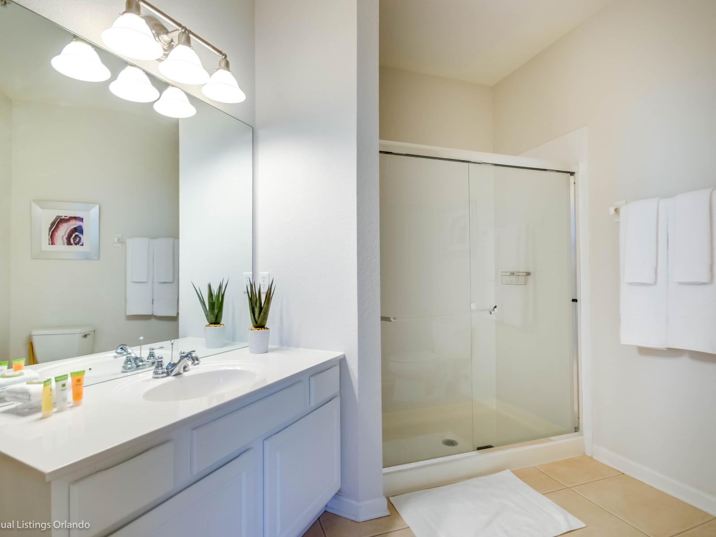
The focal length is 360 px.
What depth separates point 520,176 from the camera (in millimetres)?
2256

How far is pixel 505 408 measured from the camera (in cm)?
218

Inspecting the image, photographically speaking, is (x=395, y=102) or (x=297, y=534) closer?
(x=297, y=534)

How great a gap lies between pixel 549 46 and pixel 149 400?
3.18m

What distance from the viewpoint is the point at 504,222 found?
7.20ft

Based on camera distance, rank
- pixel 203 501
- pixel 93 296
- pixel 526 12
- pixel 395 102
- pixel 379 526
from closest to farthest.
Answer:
pixel 203 501
pixel 93 296
pixel 379 526
pixel 526 12
pixel 395 102

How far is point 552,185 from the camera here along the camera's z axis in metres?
2.33

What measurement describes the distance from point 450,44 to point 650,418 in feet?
8.70

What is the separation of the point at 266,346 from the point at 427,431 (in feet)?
3.35

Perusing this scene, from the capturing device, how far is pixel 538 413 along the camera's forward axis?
89.1 inches

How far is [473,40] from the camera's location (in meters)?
2.50

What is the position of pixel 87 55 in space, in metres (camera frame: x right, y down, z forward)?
(-0.93, -0.73, 1.22)

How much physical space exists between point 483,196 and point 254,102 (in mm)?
1426

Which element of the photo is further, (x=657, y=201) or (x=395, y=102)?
(x=395, y=102)

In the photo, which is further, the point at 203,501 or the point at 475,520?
the point at 475,520

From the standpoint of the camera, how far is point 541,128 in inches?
103

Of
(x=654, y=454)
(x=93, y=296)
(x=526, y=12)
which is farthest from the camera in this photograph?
(x=526, y=12)

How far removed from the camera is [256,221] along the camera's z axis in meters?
1.92

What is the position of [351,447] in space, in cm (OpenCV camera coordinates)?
(-3, 83, 165)

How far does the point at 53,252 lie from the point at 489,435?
2249mm

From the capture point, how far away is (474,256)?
211 centimetres

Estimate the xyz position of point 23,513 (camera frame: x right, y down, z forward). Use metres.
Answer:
(-0.69, 0.51, 0.73)

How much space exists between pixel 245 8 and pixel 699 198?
2.42m
